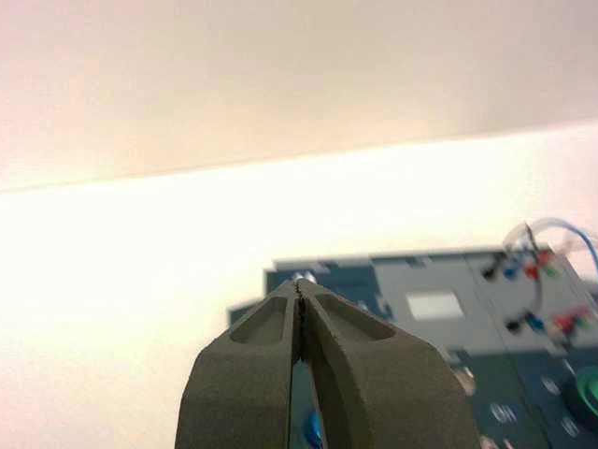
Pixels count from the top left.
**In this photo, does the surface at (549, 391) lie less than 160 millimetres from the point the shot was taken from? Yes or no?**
no

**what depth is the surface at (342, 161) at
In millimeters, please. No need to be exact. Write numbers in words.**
six hundred sixteen millimetres

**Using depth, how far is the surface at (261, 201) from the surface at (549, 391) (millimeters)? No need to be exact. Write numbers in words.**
three hundred seventy-four millimetres

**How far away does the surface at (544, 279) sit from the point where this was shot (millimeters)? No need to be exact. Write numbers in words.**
four hundred twenty-three millimetres

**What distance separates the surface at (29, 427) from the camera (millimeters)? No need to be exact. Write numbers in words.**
three hundred sixty-six millimetres

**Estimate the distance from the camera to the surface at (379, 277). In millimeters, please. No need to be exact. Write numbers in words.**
four hundred eight millimetres

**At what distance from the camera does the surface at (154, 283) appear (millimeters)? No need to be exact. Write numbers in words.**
four hundred sixty-seven millimetres

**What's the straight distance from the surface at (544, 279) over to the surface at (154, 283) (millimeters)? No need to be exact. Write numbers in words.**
four hundred nineteen millimetres

